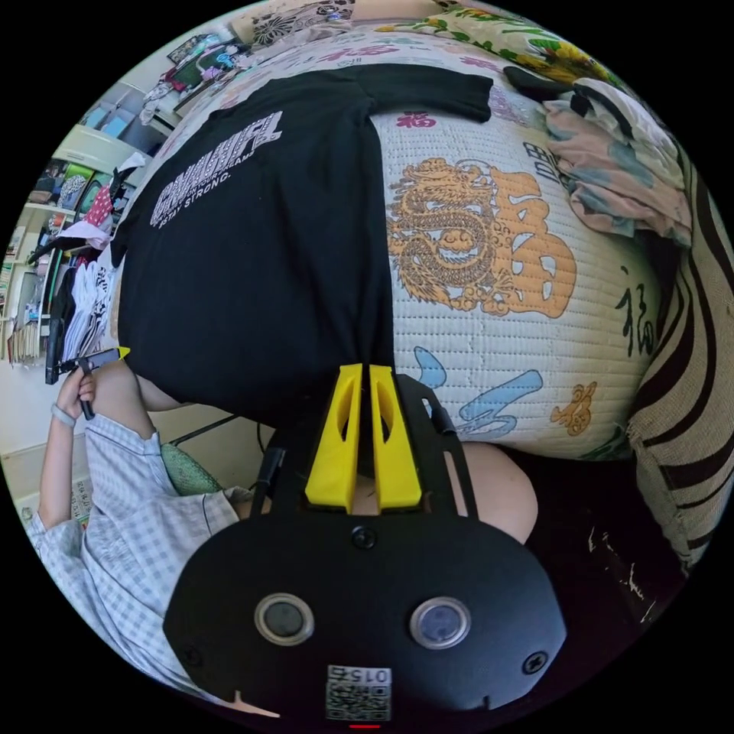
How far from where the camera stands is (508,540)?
0.040 metres

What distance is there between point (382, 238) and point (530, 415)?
0.201 metres

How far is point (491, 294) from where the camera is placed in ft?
0.505

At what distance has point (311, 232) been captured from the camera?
16.8cm

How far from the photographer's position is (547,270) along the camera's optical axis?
0.466ft

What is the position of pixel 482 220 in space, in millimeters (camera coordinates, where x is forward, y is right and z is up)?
(147, 100, 137)

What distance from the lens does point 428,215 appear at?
6.16 inches

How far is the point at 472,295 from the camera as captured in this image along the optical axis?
0.517ft

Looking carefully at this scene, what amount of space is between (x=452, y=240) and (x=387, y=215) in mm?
63

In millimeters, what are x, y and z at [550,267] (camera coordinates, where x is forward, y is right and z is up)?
(141, 166, 97)

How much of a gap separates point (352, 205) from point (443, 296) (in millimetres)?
120

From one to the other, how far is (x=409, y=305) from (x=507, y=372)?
9.9 cm

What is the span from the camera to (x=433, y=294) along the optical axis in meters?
0.164

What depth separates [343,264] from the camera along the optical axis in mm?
172

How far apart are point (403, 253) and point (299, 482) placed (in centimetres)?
18.0

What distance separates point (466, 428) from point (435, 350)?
0.074 meters

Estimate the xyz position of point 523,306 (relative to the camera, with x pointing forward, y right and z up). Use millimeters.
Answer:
(149, 130, 57)

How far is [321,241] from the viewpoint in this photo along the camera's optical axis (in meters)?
0.169
